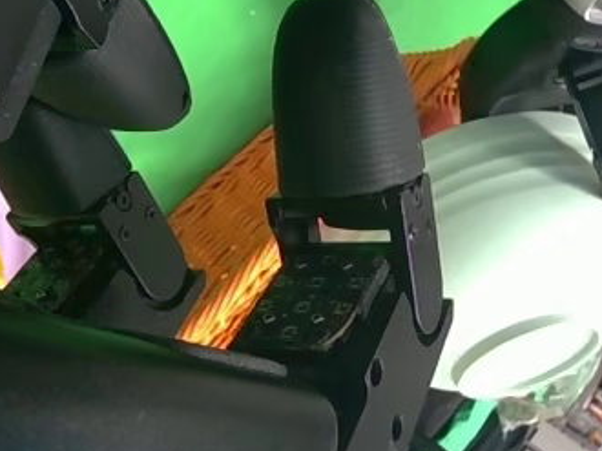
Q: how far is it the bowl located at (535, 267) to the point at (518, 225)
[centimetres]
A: approximately 2.6 cm
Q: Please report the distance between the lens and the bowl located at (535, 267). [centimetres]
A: approximately 36.3 cm
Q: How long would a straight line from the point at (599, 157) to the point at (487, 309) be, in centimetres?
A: approximately 9.5 cm
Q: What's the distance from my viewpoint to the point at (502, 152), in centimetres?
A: approximately 37.0 cm
